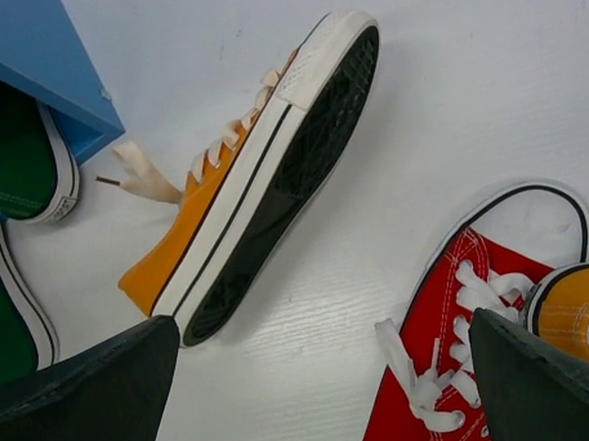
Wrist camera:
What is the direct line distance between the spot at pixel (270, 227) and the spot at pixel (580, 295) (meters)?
0.189 m

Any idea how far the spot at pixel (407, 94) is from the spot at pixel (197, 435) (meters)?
0.288 m

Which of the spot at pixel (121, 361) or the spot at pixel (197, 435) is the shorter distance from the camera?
the spot at pixel (121, 361)

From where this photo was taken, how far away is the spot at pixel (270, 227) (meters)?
0.334 m

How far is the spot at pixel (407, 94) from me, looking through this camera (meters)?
0.363 m

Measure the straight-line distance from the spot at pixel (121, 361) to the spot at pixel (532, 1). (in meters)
0.357 m

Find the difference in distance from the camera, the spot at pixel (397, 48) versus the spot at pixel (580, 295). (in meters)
0.159 m

